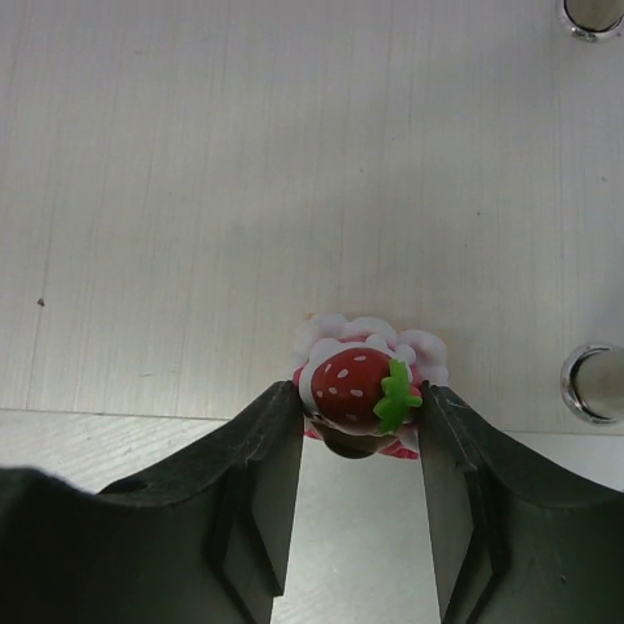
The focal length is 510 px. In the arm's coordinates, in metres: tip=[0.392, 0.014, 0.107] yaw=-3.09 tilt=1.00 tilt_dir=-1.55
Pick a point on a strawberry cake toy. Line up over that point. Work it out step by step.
Strawberry cake toy: at (362, 371)
Where the gripper would land: (353, 374)
Gap right in the image ≈ 0.001 m
Gap up in the image ≈ 0.001 m
Image right, in the arm's axes = (cos(yaw), sin(yaw)) = (cos(-3.09), sin(-3.09)) = (-0.999, -0.052)
Image up, in the arm's axes = (-sin(yaw), cos(yaw)) = (0.052, -0.999)
Move = gap right · image right + gap up · image up = 0.001 · (-0.999, -0.052) + 0.001 · (0.052, -0.999) = (-0.001, -0.001) m
Target = tip + move = (0.392, 0.014) + (-0.001, -0.001) = (0.391, 0.013) m
Distance to move = √((-0.001)² + (-0.001)²) = 0.001 m
Lined up to begin with (within 0.02 m)? 0.001 < 0.02, so yes
